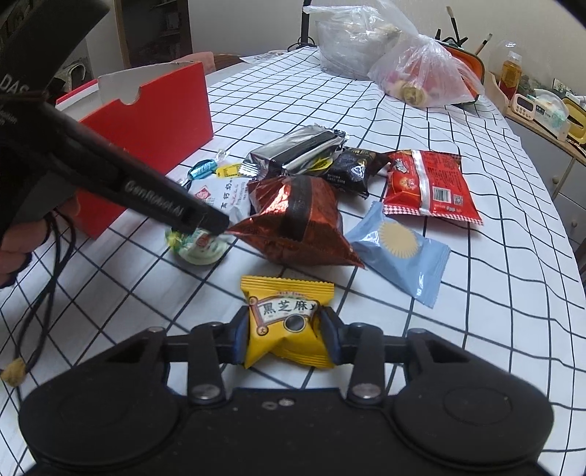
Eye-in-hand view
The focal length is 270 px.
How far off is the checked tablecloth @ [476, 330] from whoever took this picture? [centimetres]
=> 15.6 centimetres
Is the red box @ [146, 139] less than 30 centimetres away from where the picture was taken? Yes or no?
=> yes
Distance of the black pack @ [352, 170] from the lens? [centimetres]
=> 23.5 centimetres
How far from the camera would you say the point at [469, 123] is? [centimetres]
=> 42.3 centimetres
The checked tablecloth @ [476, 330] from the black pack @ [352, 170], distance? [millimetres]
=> 170 millimetres
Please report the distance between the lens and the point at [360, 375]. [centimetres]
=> 6.3 centimetres
